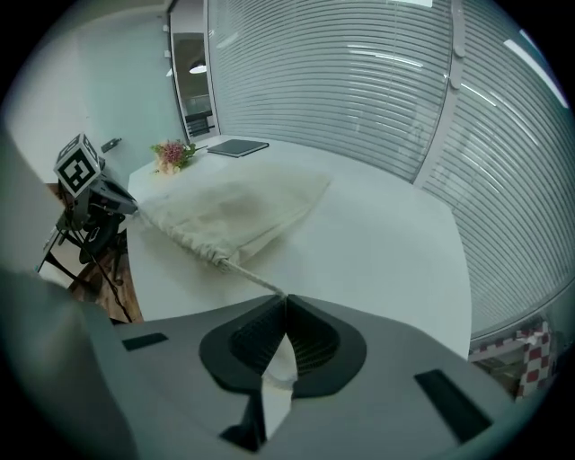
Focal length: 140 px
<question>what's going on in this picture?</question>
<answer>a gripper is holding the cord of a pale drawstring bag lying on a white table, with flowers and a dark flat object further back and blinds behind.</answer>
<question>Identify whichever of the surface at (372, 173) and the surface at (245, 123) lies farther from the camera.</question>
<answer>Comparing the surface at (372, 173) with the surface at (245, 123), the object at greater depth is the surface at (245, 123).</answer>
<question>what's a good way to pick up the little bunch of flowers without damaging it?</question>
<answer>gently, by the stems</answer>
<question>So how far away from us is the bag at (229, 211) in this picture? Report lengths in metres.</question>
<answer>Along the camera's viewing axis, the bag at (229, 211) is 0.198 meters out.</answer>
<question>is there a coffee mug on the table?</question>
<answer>no, i don't see one</answer>
